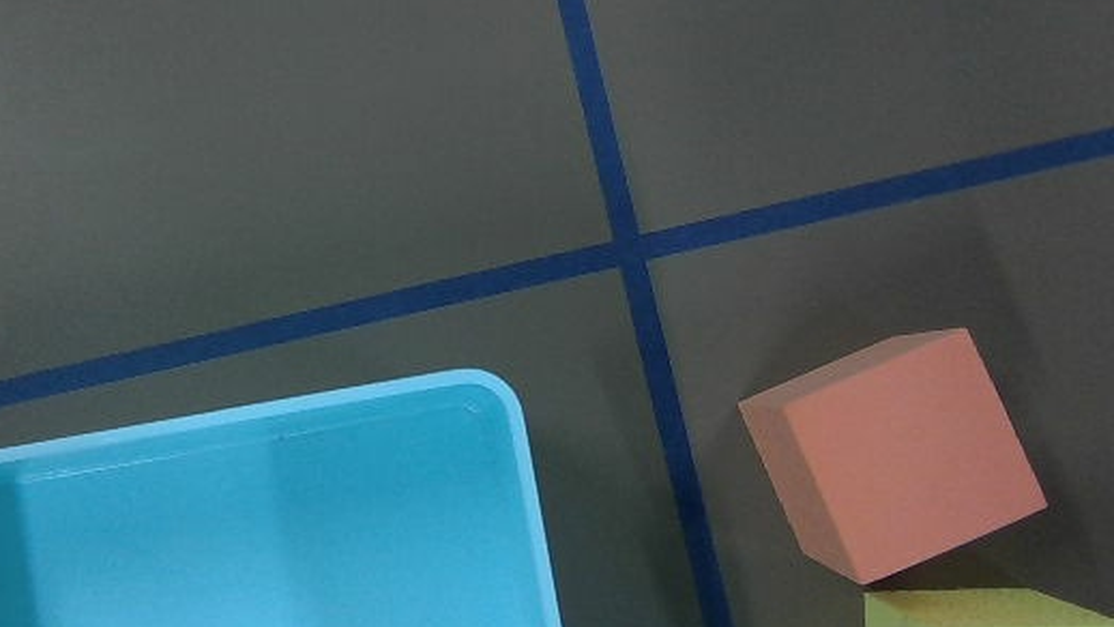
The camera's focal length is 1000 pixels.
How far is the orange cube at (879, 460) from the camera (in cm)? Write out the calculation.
Physical span ≈ 8.1 cm
Opposite edges: (781, 504), (1004, 406)
Apparent span = √((1004 − 781)² + (504 − 406)²) = 244 px
Distance from the camera = focal length × physical span ÷ apparent span = 1000 × 8.1 ÷ 244 = 33.2 cm
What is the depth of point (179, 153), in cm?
39.5
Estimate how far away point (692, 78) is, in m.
0.385
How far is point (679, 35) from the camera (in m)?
0.386
